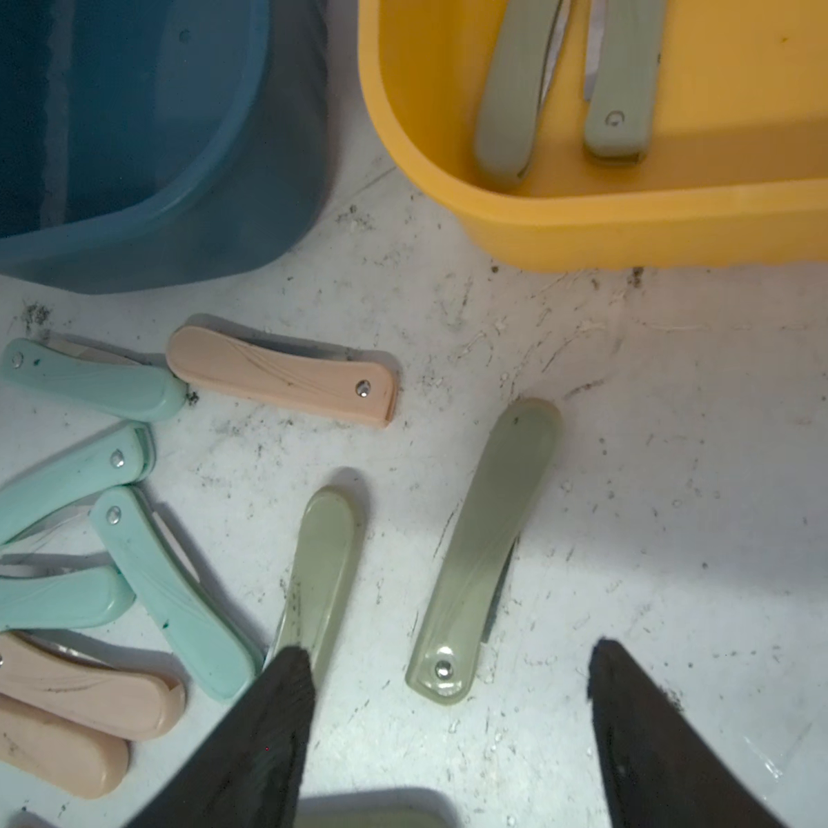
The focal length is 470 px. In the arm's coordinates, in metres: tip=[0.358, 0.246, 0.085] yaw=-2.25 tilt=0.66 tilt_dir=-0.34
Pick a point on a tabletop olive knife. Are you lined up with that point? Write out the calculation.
Tabletop olive knife: pixel (483, 546)
Spot straight below the gripper: (494, 600)
Offset right in the image ≈ -0.004 m
Offset up in the image ≈ 0.016 m
Image right, in the arm's axes = (cos(yaw), sin(yaw)) = (cos(-2.25), sin(-2.25)) = (-0.628, -0.778)
Image up, in the arm's axes = (-sin(yaw), cos(yaw)) = (0.778, -0.628)
Move = offset right × image right + offset up × image up = -0.004 × (-0.628, -0.778) + 0.016 × (0.778, -0.628) = (0.015, -0.007) m
Goal = tip + move = (0.358, 0.246) + (0.015, -0.007) = (0.373, 0.239) m
Distance to move = √(0.015² + (-0.007)²) = 0.017 m
Lined up (within 0.02 m)? 0.017 < 0.02, so yes
